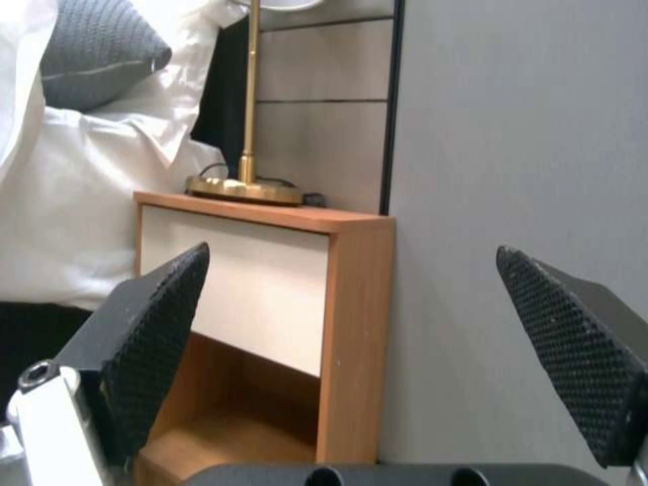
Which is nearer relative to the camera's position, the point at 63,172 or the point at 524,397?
the point at 63,172

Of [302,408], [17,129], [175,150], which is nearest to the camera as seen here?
[17,129]

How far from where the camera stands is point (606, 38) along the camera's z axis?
559 mm

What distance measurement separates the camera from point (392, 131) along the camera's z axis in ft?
2.364

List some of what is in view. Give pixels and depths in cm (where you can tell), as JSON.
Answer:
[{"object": "brass lamp", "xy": [247, 175]}, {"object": "wooden nightstand", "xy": [298, 295], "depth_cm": 49.5}]

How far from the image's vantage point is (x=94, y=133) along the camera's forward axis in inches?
21.00

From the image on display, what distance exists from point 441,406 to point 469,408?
5.9cm

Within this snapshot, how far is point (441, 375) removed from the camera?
2.384ft

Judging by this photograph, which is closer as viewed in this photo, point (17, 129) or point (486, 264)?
point (17, 129)

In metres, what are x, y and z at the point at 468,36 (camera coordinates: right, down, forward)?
(0.281, -0.303, 0.643)

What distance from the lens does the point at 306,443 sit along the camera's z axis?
77.5cm

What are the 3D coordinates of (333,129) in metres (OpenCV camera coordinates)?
(0.019, -0.199, 0.777)

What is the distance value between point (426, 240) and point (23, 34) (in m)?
0.678

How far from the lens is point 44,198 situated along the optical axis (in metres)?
0.471

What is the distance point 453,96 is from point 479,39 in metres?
0.089

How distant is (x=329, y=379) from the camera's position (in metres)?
0.486

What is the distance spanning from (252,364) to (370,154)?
0.549m

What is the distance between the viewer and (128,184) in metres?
0.588
